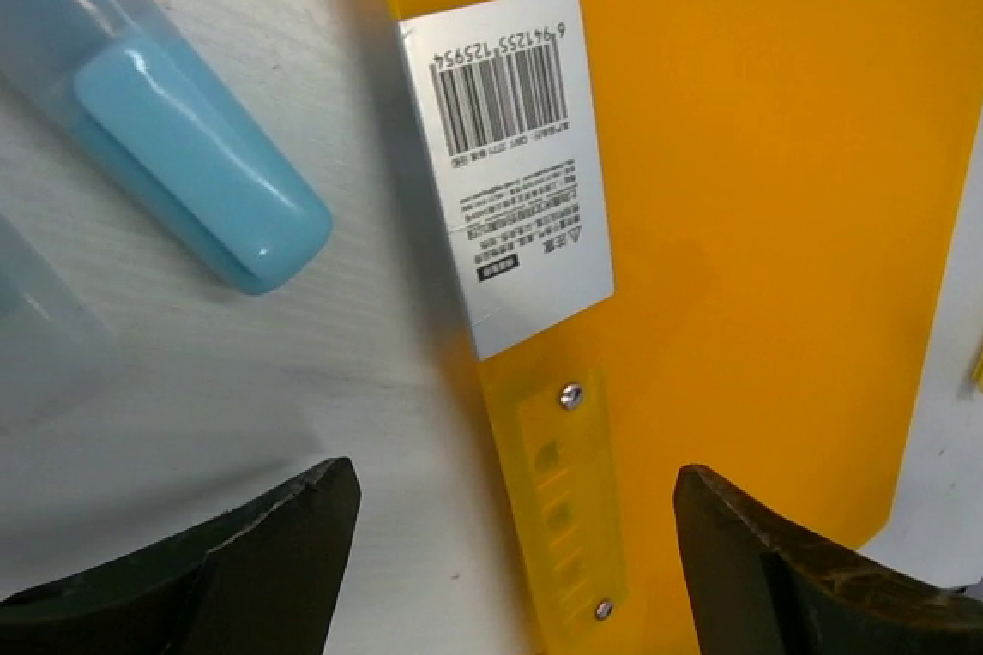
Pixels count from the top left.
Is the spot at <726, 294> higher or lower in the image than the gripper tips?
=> Higher
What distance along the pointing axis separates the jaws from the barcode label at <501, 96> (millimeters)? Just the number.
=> 51
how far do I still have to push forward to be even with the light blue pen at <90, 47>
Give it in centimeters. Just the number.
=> 1.7
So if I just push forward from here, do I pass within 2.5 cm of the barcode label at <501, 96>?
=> No
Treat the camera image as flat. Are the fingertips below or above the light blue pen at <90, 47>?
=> Below
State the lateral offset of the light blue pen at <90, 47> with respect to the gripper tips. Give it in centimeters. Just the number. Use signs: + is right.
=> -5.9
